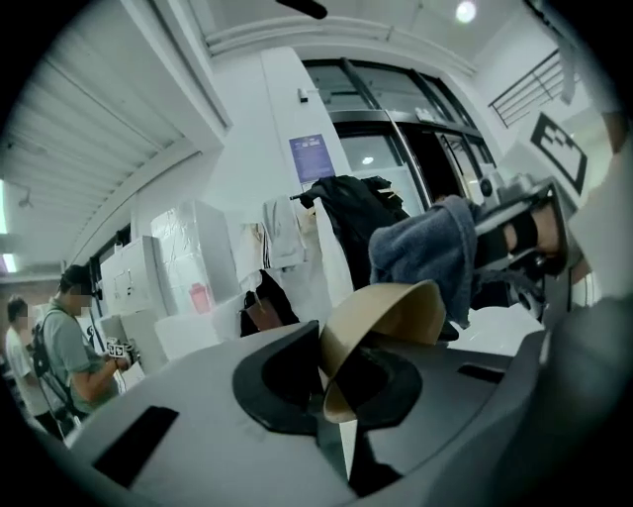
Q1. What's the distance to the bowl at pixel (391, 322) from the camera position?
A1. Around 4.9in.

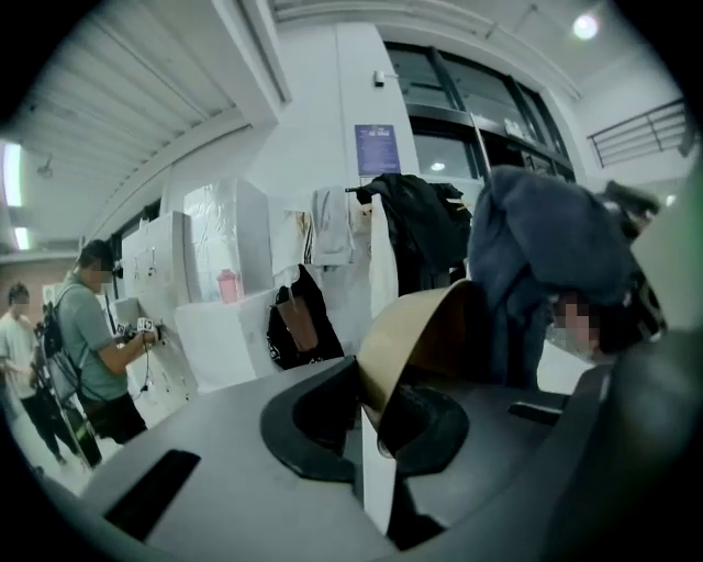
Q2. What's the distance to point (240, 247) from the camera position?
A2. Around 28.8in.

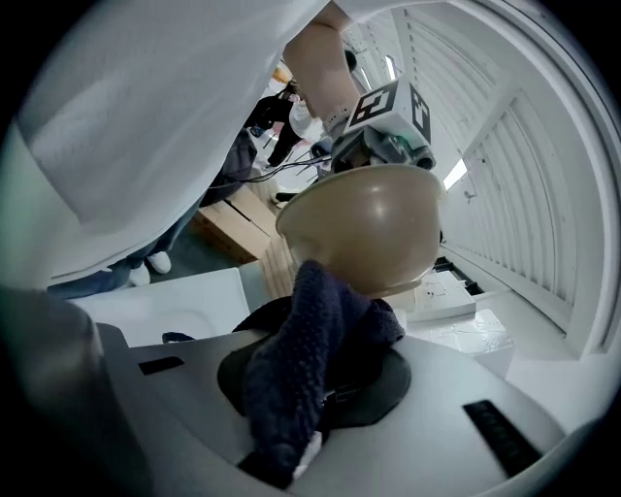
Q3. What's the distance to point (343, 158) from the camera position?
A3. Around 5.4in.

